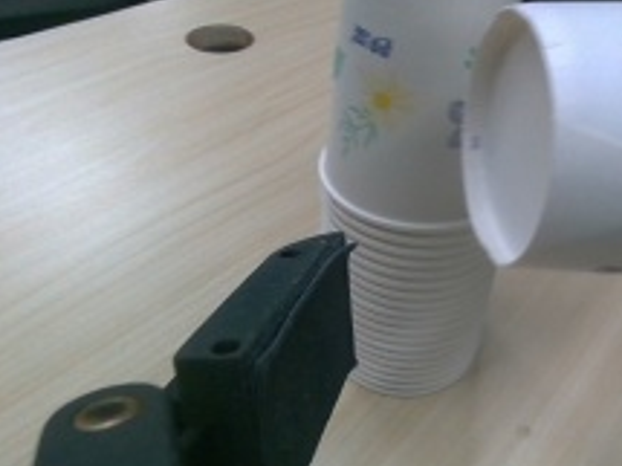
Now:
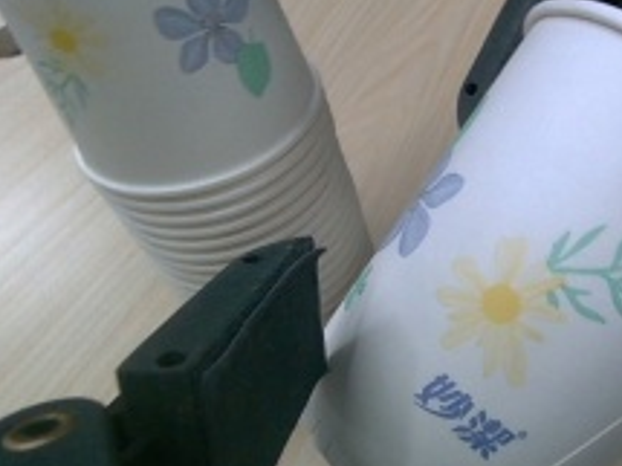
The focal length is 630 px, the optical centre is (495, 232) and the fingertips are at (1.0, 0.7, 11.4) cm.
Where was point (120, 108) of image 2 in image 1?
[389, 156]
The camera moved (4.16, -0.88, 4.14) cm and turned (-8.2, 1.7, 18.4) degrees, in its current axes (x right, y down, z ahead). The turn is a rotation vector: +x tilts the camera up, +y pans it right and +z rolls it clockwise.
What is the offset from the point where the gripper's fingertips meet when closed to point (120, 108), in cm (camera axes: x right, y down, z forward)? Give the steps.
Match in image 1: (389, 156)
Lens distortion: small
With the camera's turn undone = (389, 156) rotated by (8.2, -1.7, -18.4) degrees = (333, 105)
Parallax in x = 333 - 120 = 213 px
Pixels from centre = 333 - 495 = -162 px
Depth = (focal length · move right - pixels from centre · move ahead) / parallax = (630 · 4.16 - (-162) · 4.14) / 213 = (2620.8 - (-670.68)) / 213 = 3291.48 / 213 = 15.5 cm
Right of the camera ≈ -9.4 cm
Down from the camera ≈ -3.1 cm
From the fingertips = (right, down, depth) - fingertips = (-9.4, -3.1, 15.5) - (1.0, 0.7, 11.4) = (-10.4, -3.8, 4.1) cm
Between the fingers? no
